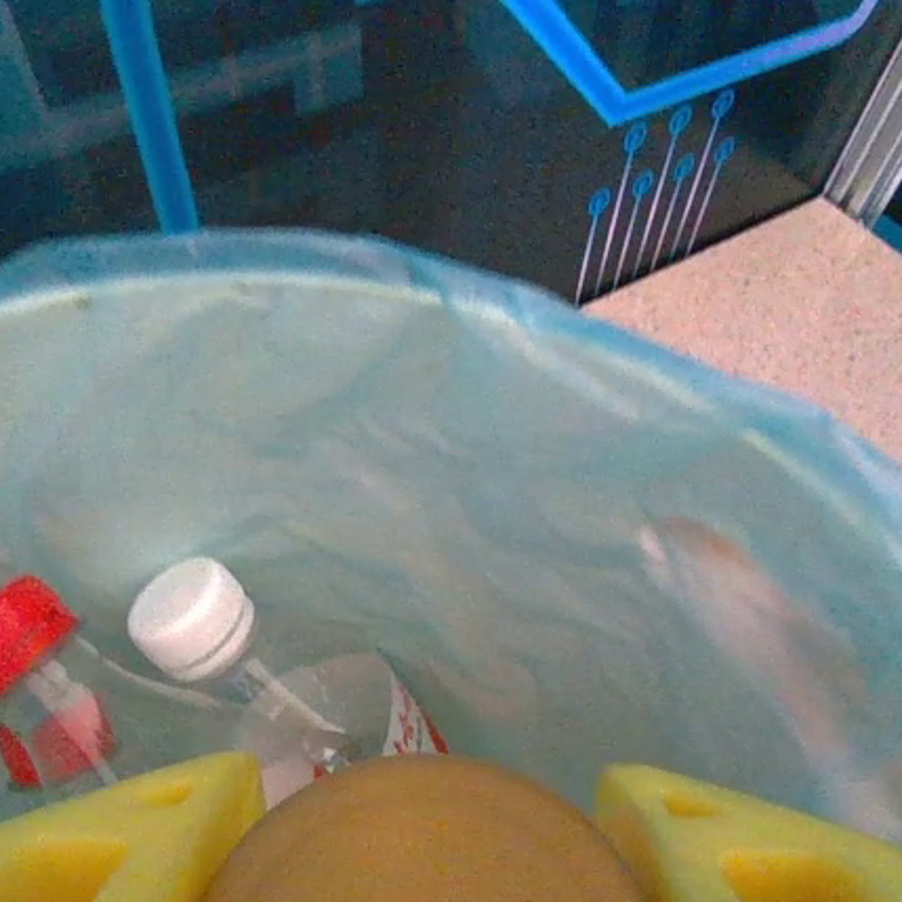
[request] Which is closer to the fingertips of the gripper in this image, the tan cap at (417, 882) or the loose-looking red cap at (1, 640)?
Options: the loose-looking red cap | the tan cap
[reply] the tan cap
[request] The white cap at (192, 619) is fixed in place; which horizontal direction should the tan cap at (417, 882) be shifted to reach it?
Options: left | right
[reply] left
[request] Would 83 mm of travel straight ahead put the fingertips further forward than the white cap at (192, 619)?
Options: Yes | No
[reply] No
